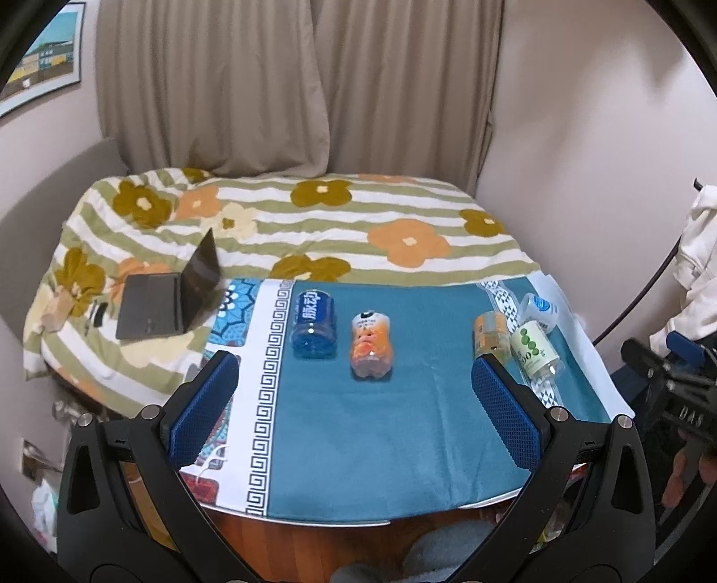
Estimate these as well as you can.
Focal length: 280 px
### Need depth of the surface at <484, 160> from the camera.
135.2 centimeters

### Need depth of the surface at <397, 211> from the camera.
108.4 centimeters

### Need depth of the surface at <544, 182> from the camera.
92.8 centimeters

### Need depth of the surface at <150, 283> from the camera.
70.0 centimeters

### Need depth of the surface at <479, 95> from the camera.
117.2 centimeters

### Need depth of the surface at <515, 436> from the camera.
7.0 centimeters

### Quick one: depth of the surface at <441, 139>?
137.7 centimeters

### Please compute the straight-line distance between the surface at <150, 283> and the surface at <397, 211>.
94.8 centimeters

